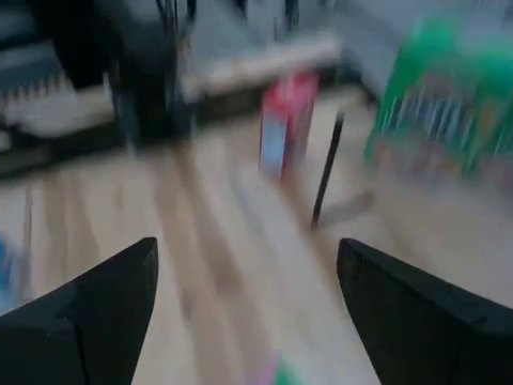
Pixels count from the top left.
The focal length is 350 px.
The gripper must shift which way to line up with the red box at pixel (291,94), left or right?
right
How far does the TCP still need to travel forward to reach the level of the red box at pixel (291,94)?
Still 36.1 cm.
